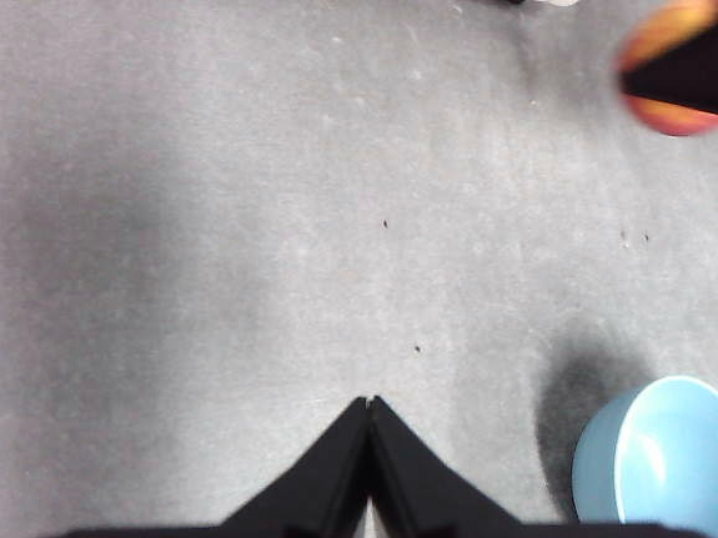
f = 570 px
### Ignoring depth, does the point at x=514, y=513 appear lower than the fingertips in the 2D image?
Yes.

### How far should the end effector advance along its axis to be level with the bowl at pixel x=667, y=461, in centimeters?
Estimated 19.2cm.

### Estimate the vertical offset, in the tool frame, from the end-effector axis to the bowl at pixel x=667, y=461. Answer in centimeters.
Shift 14.7cm down.

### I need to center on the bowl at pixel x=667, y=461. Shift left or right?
Pretty sure it's right.

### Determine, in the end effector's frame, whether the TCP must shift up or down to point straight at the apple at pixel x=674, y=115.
Move up.

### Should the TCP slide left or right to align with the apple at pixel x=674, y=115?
From what I can see, right.

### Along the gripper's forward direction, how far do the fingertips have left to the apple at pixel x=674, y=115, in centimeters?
I'd say 20.7cm.

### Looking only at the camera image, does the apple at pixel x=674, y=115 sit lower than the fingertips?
No.

